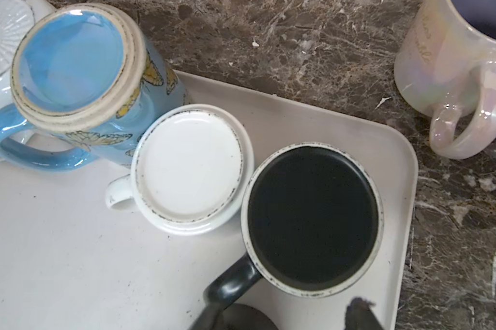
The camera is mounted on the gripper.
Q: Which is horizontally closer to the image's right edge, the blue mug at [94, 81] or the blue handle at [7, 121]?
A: the blue mug
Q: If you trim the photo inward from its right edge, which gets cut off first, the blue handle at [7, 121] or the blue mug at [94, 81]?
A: the blue mug
